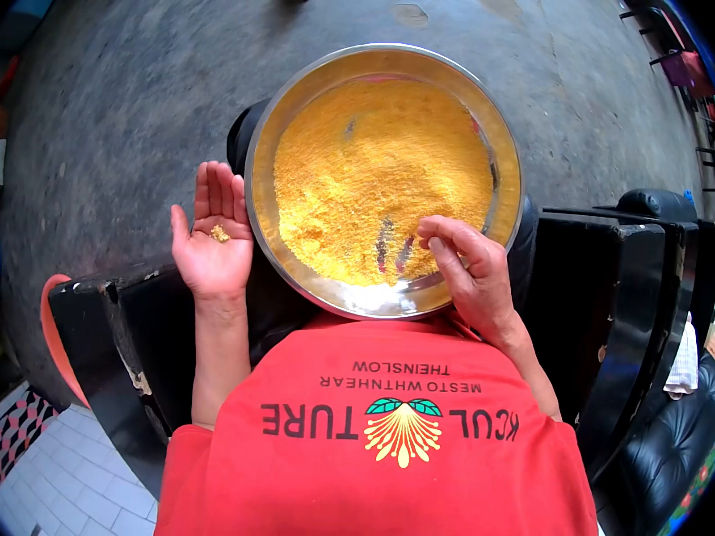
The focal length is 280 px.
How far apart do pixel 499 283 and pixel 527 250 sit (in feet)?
0.69

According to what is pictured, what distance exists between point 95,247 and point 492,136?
1.32 meters

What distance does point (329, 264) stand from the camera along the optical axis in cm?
30.6

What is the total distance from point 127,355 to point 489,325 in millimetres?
380

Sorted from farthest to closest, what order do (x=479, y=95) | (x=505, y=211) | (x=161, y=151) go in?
1. (x=161, y=151)
2. (x=505, y=211)
3. (x=479, y=95)

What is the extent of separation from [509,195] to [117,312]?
459 millimetres

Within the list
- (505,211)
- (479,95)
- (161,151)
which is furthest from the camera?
(161,151)

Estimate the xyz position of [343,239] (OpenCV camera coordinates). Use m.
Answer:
(-0.016, -0.031, 0.303)

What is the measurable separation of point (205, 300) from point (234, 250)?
0.06 m

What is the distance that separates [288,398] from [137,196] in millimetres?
935

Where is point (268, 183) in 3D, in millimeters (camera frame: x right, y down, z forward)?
(-89, -86, 259)

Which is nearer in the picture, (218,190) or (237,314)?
(218,190)

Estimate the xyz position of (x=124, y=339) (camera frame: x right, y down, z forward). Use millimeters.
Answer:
(-258, 80, 217)

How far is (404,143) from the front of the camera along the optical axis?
0.877ft

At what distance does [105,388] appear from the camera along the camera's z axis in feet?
3.67

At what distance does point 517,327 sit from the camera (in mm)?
232

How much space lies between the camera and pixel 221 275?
0.24 meters

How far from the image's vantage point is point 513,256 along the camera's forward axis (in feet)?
1.16

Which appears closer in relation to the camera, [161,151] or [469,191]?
[469,191]

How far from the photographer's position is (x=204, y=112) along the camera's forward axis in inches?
26.53

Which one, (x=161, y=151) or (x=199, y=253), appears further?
(x=161, y=151)

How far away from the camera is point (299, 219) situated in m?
0.28

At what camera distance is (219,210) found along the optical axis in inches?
9.88
